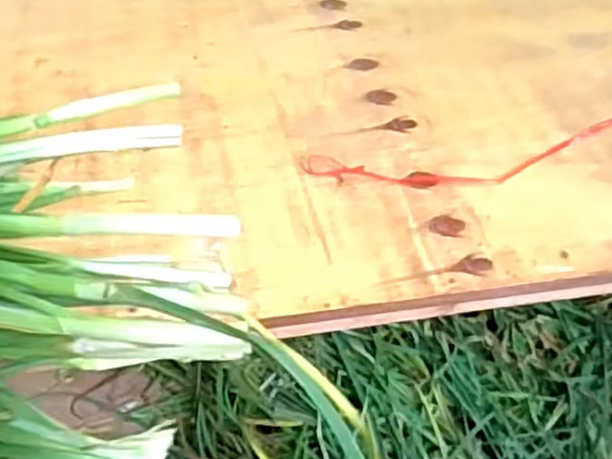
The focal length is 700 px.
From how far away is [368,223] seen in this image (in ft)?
1.718

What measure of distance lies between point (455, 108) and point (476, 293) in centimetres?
21.1

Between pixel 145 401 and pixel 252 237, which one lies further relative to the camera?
pixel 145 401

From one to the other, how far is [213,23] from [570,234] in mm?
401

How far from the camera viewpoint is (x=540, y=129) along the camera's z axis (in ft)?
2.022

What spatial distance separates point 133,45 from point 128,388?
0.622 metres

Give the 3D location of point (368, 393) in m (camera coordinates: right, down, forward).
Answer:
(0.092, 0.240, 1.029)

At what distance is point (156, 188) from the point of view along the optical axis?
1.755 feet

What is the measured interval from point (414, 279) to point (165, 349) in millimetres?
289

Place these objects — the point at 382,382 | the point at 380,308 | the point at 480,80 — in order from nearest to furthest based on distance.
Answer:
the point at 380,308 → the point at 480,80 → the point at 382,382

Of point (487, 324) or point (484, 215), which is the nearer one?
point (484, 215)

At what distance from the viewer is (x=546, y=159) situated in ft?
1.926

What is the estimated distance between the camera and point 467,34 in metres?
0.719

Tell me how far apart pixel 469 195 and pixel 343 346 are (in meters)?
0.559

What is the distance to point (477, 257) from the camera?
507 mm

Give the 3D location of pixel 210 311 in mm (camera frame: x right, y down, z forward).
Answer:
(-31, 27, 230)

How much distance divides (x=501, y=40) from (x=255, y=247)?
374mm

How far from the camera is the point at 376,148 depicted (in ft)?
1.917

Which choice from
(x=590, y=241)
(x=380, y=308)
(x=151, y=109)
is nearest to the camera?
(x=380, y=308)

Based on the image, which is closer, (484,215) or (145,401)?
(484,215)

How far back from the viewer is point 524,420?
106.8 cm

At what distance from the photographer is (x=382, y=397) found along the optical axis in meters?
1.034

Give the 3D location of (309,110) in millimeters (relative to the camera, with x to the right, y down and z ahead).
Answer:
(3, -104, 617)
